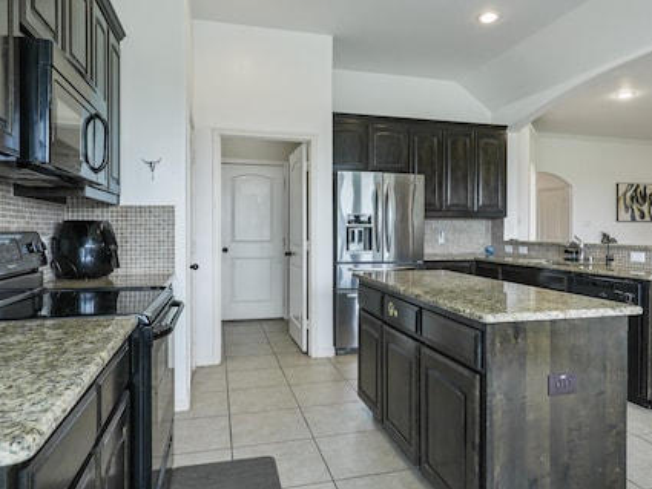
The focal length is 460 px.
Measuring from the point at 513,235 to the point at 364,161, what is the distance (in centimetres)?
220

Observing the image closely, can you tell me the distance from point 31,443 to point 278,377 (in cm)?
324

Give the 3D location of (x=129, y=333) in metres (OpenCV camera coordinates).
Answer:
(-0.59, 0.26, 1.45)

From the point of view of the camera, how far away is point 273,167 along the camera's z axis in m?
6.14

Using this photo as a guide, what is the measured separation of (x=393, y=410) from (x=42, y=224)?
2112mm

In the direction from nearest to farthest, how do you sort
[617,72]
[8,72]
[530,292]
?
1. [8,72]
2. [530,292]
3. [617,72]

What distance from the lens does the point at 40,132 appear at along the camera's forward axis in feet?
4.66

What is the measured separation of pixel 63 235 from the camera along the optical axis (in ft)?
8.59

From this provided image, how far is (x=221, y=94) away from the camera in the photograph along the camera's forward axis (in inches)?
164

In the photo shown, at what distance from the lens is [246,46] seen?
166 inches

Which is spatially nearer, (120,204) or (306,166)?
(120,204)

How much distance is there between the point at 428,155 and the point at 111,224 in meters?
3.35

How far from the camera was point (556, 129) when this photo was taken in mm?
7585

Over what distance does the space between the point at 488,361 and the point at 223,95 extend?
3.40m

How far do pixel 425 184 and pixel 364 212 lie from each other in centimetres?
96

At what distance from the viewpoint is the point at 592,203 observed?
812 cm

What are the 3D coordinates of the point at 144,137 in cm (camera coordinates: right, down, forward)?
(-118, -71, 312)

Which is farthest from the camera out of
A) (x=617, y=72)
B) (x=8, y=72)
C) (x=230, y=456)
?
(x=617, y=72)

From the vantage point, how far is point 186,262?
3.22 metres

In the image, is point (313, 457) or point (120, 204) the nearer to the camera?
point (313, 457)

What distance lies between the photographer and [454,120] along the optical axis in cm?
559

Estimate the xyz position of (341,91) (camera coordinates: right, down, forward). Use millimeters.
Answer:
(186, -1768, 5282)
